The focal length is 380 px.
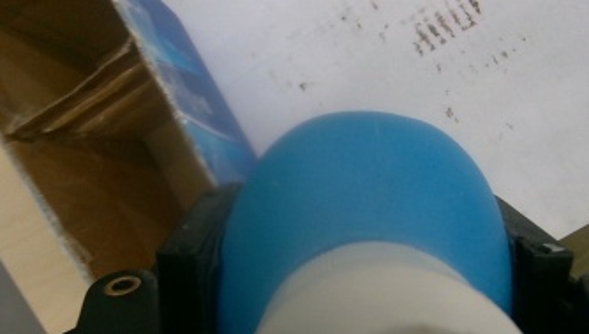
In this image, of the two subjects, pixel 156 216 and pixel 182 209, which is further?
pixel 182 209

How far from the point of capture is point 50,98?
29.6 centimetres

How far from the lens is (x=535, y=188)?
0.36 m

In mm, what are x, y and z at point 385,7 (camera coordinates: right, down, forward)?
(88, -153, 373)

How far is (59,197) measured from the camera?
24.4cm

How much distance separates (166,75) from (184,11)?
18.7 centimetres

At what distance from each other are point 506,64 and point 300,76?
0.20 metres

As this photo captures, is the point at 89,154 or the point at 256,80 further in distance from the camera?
the point at 256,80

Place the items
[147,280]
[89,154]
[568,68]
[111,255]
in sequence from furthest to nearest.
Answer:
[568,68], [89,154], [111,255], [147,280]

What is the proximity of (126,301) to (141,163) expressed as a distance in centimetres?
31.8

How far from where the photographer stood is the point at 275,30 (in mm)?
382

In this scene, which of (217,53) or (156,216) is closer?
(156,216)

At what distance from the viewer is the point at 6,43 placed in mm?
282

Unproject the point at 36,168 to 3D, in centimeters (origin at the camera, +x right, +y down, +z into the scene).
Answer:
(-16.0, 0.1, 24.1)

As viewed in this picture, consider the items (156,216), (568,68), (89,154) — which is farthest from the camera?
(568,68)

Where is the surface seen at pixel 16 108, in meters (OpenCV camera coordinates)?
(-0.179, -0.037, 0.253)

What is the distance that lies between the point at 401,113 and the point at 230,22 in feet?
0.63

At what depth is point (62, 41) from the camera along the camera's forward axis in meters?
0.34

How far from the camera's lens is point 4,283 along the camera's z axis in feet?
3.79

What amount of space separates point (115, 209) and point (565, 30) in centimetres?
42.9

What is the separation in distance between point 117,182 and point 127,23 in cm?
13.7

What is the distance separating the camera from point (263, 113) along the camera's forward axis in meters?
0.39

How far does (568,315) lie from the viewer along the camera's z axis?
0.229ft
